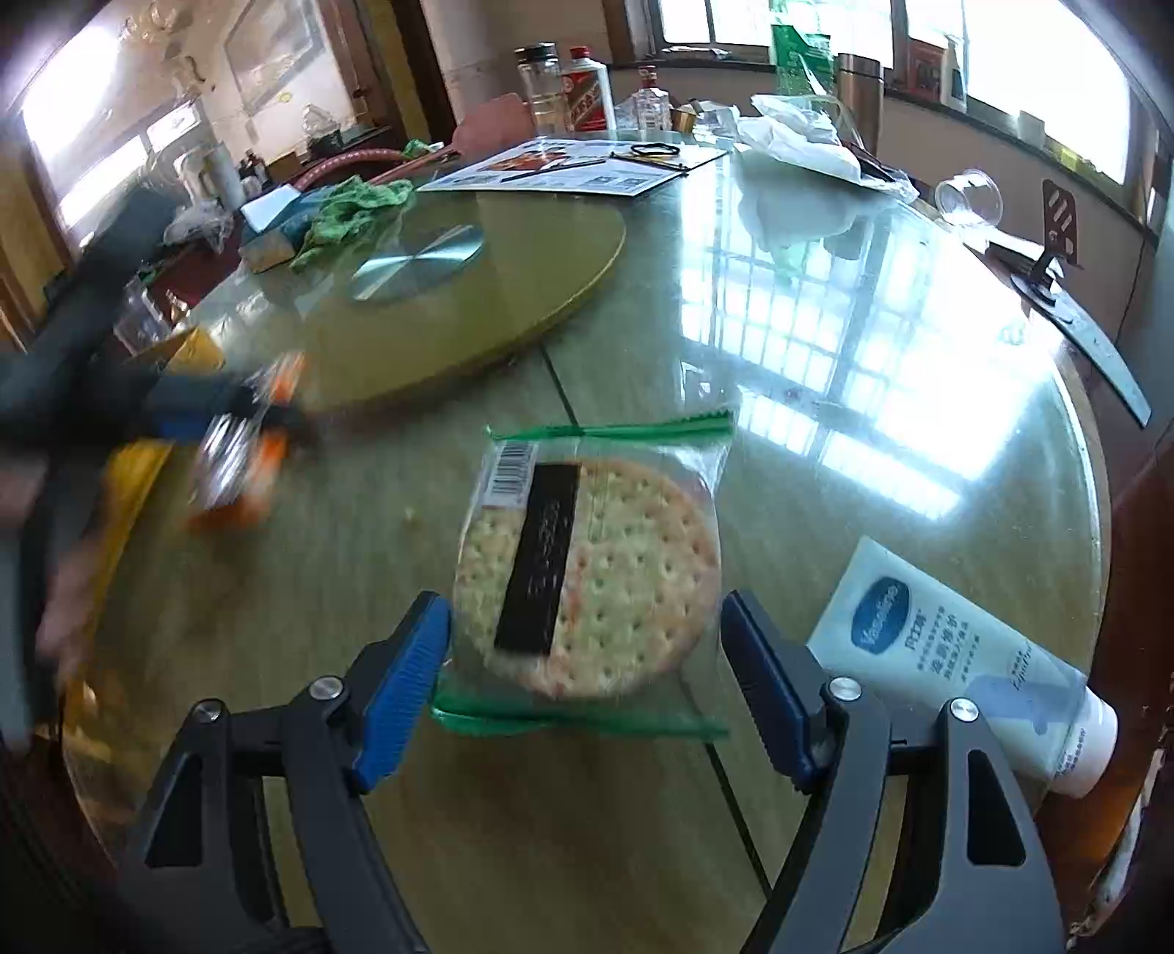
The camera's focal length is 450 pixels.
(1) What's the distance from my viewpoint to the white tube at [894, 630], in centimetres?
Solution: The camera is 11.9 centimetres from the white tube at [894, 630].
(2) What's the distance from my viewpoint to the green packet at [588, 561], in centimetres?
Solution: The camera is 10.9 centimetres from the green packet at [588, 561].
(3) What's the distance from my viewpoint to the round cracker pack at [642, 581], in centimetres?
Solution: The camera is 10.5 centimetres from the round cracker pack at [642, 581].
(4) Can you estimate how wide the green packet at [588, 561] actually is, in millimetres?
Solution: 67 millimetres wide.
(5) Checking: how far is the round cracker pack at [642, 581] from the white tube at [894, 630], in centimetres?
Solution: About 9.6 centimetres apart.
